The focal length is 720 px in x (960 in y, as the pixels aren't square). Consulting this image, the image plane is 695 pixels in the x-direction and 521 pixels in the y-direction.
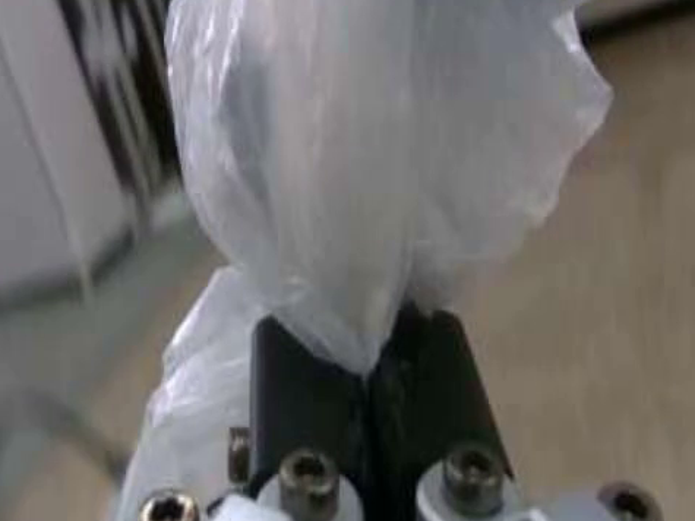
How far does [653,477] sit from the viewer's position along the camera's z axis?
96.2cm

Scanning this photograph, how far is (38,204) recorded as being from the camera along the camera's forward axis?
200.4cm

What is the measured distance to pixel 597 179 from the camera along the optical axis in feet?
5.664

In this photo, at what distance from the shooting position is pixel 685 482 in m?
0.937

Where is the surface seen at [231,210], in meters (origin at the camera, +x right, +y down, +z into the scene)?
(-0.020, -0.006, 0.121)

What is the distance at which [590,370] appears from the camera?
119.5 centimetres

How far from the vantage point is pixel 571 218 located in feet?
5.349

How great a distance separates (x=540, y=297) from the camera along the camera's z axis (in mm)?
1437

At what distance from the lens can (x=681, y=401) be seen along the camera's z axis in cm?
105.9

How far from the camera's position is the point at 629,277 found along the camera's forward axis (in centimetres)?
136.0
